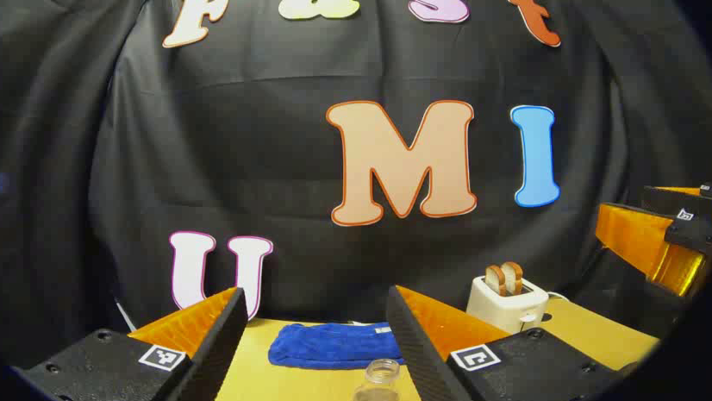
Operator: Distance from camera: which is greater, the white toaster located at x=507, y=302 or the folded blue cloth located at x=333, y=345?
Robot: the folded blue cloth
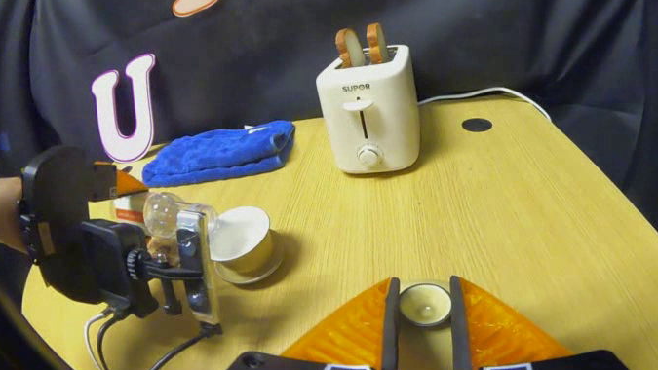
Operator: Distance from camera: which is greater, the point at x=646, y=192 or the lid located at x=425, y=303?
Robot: the point at x=646, y=192
